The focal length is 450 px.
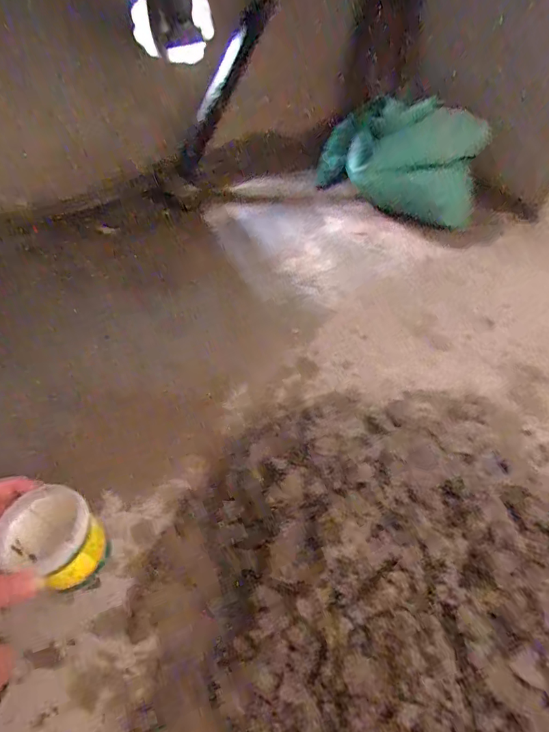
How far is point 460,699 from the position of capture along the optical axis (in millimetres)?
398

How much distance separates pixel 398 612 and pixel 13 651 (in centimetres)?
40.7

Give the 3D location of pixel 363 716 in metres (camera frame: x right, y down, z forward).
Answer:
(0.079, 0.310, 0.394)

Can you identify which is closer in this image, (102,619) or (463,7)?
(102,619)

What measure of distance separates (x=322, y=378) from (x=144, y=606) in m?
0.383

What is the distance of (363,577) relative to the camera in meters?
0.443

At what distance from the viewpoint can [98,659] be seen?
480 millimetres

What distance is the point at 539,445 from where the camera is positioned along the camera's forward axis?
598mm

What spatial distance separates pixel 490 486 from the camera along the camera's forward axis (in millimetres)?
520

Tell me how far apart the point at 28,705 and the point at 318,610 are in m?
0.316

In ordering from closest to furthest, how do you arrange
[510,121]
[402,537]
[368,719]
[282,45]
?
[368,719]
[402,537]
[282,45]
[510,121]

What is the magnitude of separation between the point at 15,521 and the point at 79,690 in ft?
0.678

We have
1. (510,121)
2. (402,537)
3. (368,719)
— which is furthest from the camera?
(510,121)

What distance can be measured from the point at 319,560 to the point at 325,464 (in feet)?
0.353

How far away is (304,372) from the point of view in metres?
0.697

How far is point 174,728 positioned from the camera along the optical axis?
1.431 ft

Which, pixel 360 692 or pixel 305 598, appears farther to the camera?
pixel 305 598

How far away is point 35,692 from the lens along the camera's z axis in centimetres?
46.4

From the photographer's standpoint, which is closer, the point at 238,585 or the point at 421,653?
the point at 421,653

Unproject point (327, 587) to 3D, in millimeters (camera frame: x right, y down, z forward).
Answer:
(53, 222, 446)

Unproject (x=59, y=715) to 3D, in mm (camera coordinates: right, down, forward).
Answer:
(-220, 357, 455)

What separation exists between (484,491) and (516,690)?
7.33 inches

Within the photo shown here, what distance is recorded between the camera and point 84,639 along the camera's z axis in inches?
19.33
